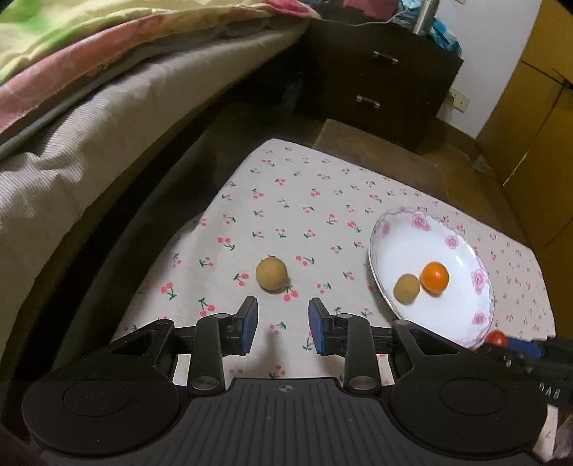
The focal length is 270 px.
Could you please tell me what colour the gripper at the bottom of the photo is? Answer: Black
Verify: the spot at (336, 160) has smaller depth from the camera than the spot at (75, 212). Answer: no
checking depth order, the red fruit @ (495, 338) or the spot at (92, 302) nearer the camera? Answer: the spot at (92, 302)
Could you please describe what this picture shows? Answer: A robot gripper is above a table with a floral cloth, where a small round brown item sits near a white plate holding two round, fruit-like items, with dark drawers behind and a bed-like piece of furniture on the left.
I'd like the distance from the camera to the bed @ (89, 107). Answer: 12.4 cm
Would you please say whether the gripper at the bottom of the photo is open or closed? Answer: Open
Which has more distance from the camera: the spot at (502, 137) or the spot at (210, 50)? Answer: the spot at (502, 137)
